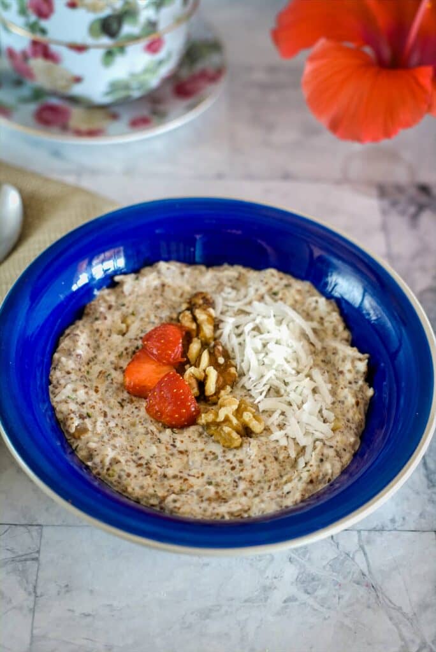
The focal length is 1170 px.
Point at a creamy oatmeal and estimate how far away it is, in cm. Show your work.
Location: (269, 379)
Opposite edges: (50, 387), (368, 398)
Size in pixels = √((368 - 50)² + (398 - 387)²) = 318 px
Real size ≈ 12.6 cm
Depth = focal length × real size / size in pixels = 1170 × 12.6 / 318 = 46.4 cm
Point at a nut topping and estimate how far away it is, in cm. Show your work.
Location: (215, 377)
Opposite edges: (190, 297), (238, 447)
Size in pixels = √((238 - 190)² + (447 - 297)²) = 157 px
Real size ≈ 6.2 cm
Depth = focal length × real size / size in pixels = 1170 × 6.2 / 157 = 46.2 cm
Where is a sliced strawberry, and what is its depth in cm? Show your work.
Location: (173, 402)
Opposite edges: (159, 380), (187, 425)
Size in pixels = √((187 - 159)² + (425 - 380)²) = 53 px
Real size ≈ 2.0 cm
Depth = focal length × real size / size in pixels = 1170 × 2.0 / 53 = 44.2 cm
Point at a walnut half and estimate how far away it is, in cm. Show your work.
Location: (231, 421)
Opposite edges: (197, 422), (263, 420)
Size in pixels = √((263 - 197)² + (422 - 420)²) = 66 px
Real size ≈ 2.5 cm
Depth = focal length × real size / size in pixels = 1170 × 2.5 / 66 = 44.3 cm
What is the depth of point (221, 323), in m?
0.488
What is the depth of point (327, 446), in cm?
44.6
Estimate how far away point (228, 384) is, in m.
0.466
